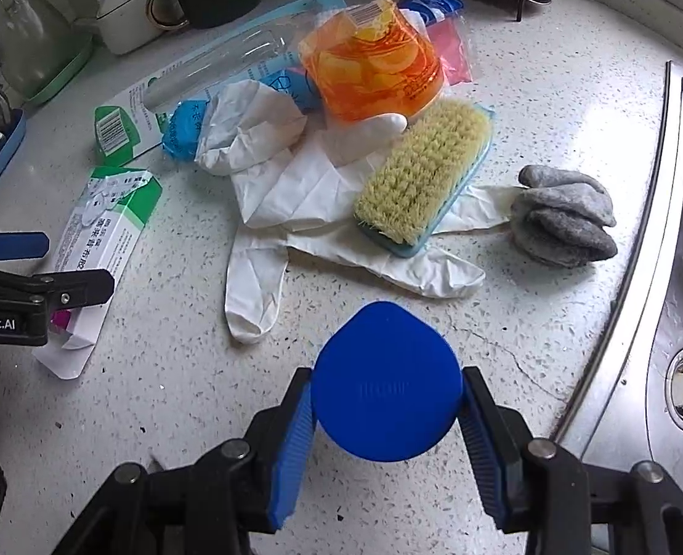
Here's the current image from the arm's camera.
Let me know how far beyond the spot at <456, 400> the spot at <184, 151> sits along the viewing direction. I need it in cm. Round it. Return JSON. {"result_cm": 12}
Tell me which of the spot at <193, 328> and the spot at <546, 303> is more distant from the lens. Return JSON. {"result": "spot at <193, 328>"}
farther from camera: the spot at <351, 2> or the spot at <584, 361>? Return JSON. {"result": "spot at <351, 2>"}
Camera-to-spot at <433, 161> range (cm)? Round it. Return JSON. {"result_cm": 17}
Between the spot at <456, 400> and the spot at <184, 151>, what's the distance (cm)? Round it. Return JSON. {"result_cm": 21}
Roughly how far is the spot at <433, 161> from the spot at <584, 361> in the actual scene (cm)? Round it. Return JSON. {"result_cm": 12}
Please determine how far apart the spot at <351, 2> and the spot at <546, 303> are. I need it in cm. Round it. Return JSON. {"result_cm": 32}
